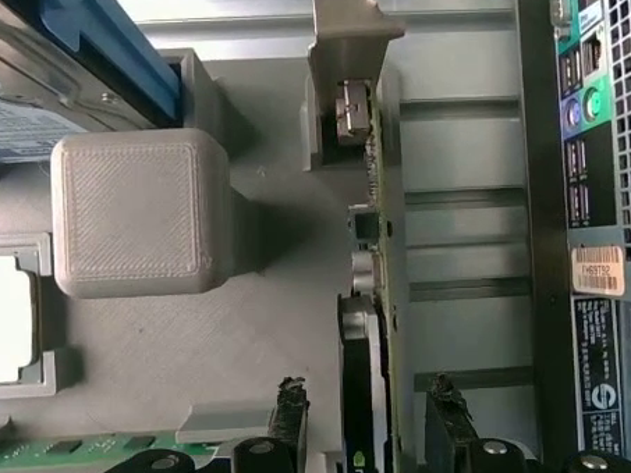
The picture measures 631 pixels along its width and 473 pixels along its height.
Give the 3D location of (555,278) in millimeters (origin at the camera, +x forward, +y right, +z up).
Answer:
(221, 99, -17)

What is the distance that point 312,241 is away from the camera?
235 mm

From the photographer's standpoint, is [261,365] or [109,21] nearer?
[109,21]

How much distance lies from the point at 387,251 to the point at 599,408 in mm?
133

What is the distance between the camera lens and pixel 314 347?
0.23 meters

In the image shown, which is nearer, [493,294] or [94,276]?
[94,276]

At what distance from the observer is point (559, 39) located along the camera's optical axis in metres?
0.21

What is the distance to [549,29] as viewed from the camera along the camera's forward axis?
220mm

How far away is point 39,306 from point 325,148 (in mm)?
130

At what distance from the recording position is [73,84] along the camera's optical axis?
0.455ft

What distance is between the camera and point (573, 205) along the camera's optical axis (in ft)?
0.70

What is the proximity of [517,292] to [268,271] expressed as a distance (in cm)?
10.9

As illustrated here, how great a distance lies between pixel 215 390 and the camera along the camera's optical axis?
23.2 centimetres

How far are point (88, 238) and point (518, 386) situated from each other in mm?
201

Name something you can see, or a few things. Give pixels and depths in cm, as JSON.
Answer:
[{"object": "gpu", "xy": [364, 329], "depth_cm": 16.0}, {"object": "rounded grey block", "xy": [141, 213], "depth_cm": 9.4}]

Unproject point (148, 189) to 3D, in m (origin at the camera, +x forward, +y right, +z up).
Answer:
(0.094, -0.028, 0.008)

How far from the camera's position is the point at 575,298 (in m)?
0.22

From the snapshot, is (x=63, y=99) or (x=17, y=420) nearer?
(x=63, y=99)
